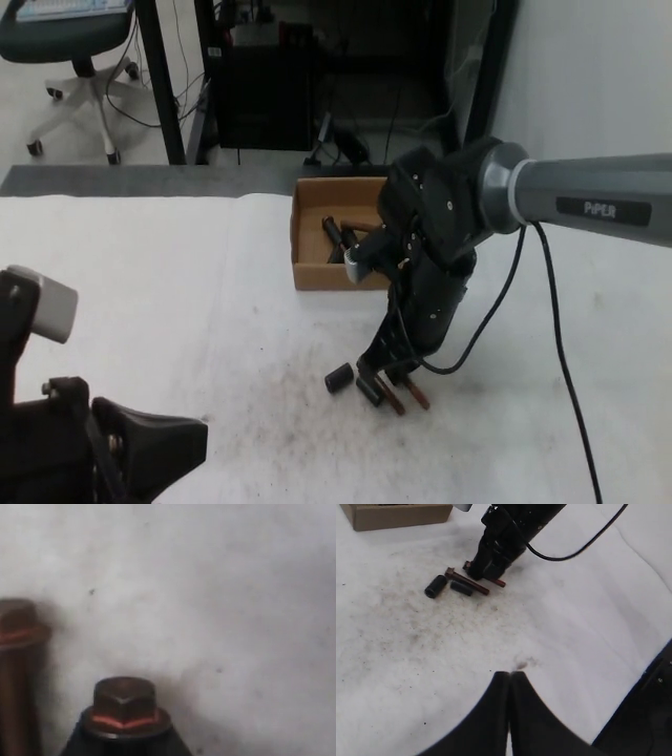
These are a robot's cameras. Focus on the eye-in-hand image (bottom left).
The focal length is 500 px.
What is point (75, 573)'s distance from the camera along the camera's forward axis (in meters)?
0.123

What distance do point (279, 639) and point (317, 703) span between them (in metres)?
0.019

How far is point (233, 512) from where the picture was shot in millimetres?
121

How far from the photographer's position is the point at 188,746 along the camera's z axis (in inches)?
5.26

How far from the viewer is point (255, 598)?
0.126 m

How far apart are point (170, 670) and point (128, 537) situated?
35 millimetres

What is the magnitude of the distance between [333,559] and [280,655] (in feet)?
0.086

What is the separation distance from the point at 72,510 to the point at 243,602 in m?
0.048

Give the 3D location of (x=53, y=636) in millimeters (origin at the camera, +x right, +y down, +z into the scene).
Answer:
(-29, 2, 126)

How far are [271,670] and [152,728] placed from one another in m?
0.038

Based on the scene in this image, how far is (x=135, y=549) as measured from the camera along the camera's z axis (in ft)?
0.401

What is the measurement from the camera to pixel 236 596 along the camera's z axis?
0.412ft

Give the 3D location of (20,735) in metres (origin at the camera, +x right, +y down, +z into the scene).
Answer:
(-0.036, 0.026, 0.121)

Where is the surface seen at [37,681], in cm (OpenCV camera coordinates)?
(-3.4, 1.4, 12.8)

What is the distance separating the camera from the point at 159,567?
12.3cm

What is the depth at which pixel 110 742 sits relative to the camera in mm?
108

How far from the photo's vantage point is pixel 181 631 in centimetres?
12.7
